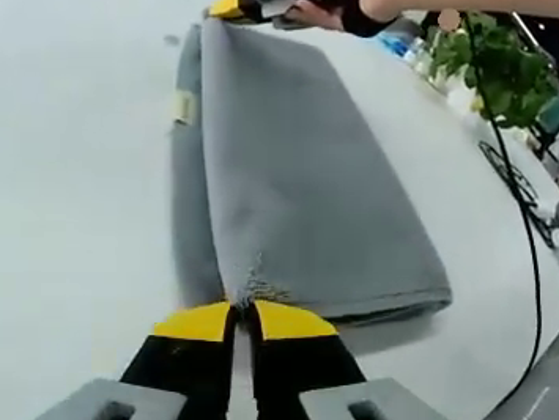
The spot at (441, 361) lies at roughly 21 cm from the camera.
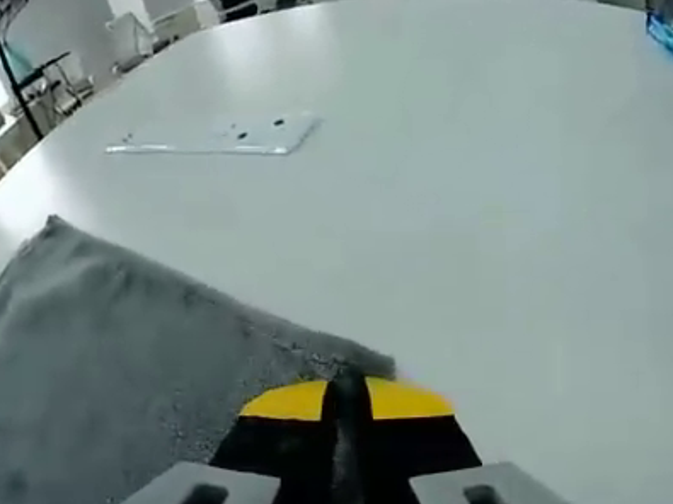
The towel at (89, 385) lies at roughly 15 cm from the camera.
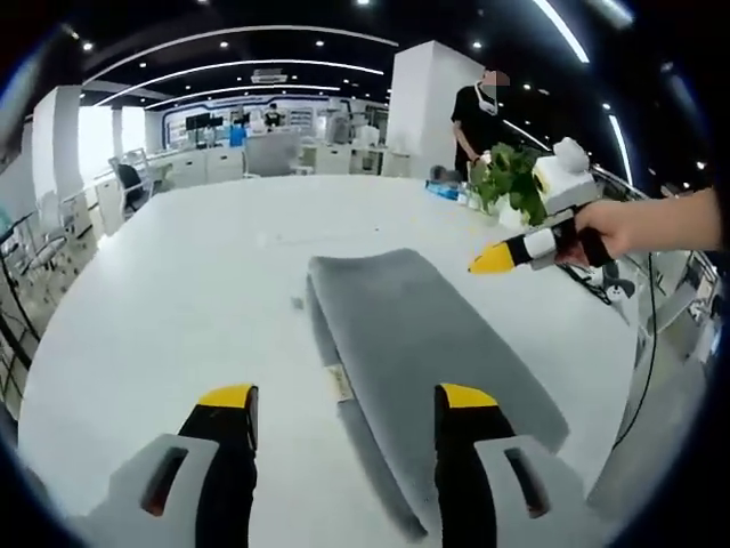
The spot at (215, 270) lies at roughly 33 cm from the camera.
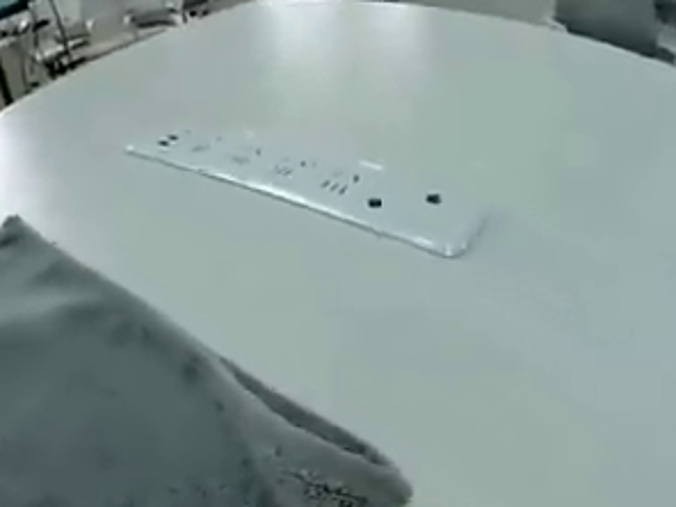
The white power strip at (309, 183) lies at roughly 30 cm from the camera.
